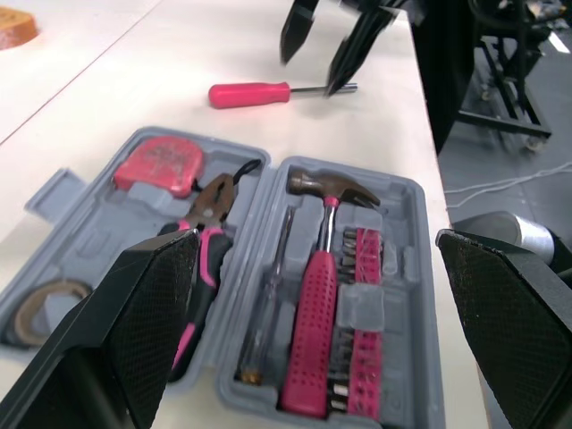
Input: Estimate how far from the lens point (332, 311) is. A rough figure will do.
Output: 22 cm
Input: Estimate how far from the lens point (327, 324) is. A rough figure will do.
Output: 21 cm
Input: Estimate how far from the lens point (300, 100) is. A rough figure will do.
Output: 40 cm
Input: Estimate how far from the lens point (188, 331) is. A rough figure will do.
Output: 19 cm
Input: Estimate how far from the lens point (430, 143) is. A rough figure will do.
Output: 37 cm
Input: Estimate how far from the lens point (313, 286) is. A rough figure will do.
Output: 22 cm
